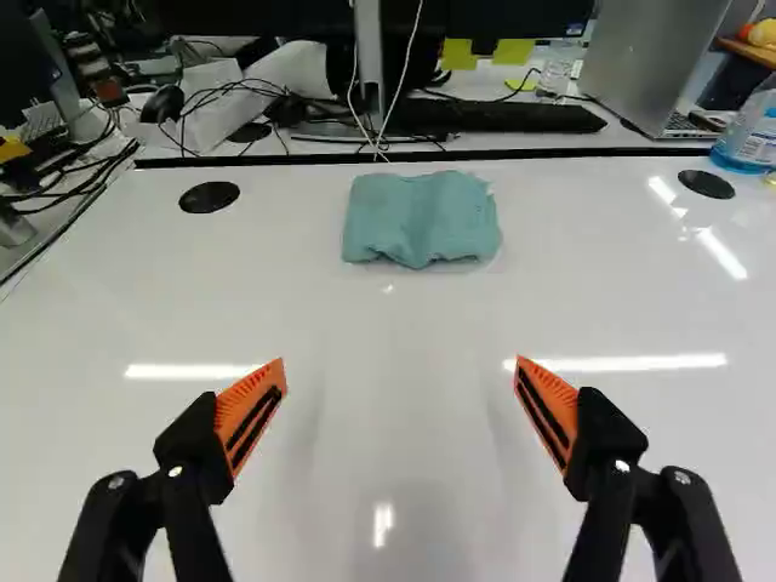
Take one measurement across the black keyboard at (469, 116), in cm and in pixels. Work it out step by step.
True size ~ 42.3 cm
Edges: (391, 116), (598, 116)
Size in pixels = 598 - 391 = 207 px
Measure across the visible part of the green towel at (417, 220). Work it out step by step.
True size ~ 20.2 cm
Edges: (346, 223), (495, 217)
Size in pixels = sqrt((495 - 346)**2 + (223 - 217)**2) = 149 px
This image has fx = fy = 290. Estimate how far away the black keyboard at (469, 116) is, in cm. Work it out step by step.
Distance from the camera = focal length * true size / size in pixels = 290 * 42.3 / 207 = 59.3 cm
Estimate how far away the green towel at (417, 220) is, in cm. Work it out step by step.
Distance from the camera = focal length * true size / size in pixels = 290 * 20.2 / 149 = 39.3 cm
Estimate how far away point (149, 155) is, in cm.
52.9
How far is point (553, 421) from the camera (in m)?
0.135
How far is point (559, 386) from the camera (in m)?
0.143
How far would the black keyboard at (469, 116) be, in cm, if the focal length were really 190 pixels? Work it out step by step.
Distance from the camera = focal length * true size / size in pixels = 190 * 42.3 / 207 = 38.8 cm
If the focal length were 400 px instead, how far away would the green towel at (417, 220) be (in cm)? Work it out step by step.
Distance from the camera = focal length * true size / size in pixels = 400 * 20.2 / 149 = 54.2 cm
